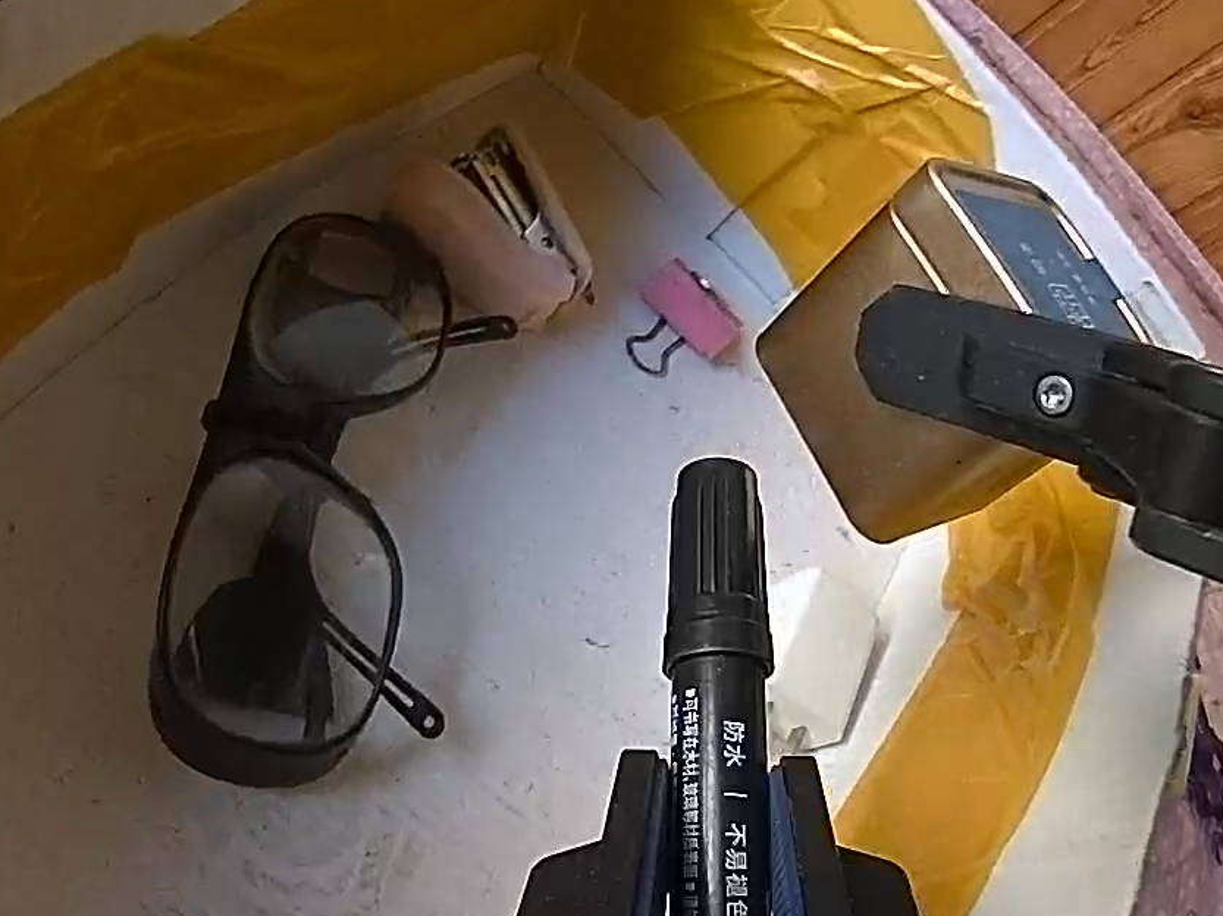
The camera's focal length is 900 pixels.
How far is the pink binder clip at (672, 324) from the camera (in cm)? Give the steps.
Physical span ≈ 3.0 cm
Edge pixels: (640, 292), (706, 358)
Span in the image = √((706 - 640)² + (358 - 292)²) = 93 px
Distance = focal length × physical span / span in the image = 900 × 3.0 / 93 = 29.0 cm
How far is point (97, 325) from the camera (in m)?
0.172
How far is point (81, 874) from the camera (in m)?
0.144
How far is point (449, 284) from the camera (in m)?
0.229
